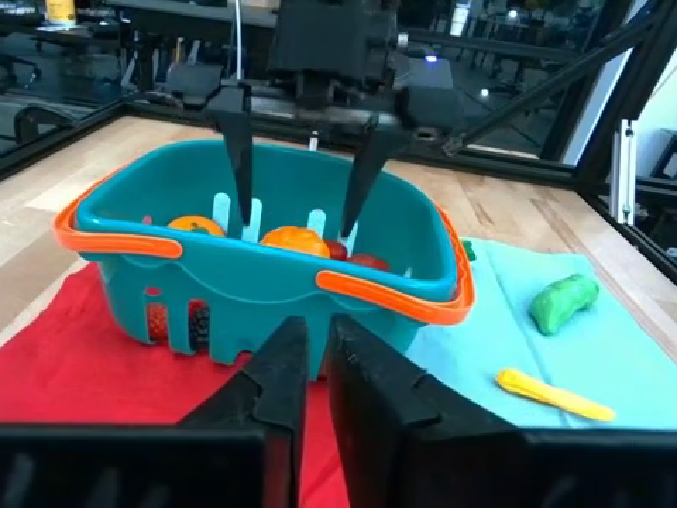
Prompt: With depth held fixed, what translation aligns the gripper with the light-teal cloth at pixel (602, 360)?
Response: 239 millimetres right, 136 millimetres down

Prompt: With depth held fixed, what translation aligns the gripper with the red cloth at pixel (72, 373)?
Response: 133 millimetres left, 102 millimetres down

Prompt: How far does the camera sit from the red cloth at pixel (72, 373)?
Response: about 272 millimetres

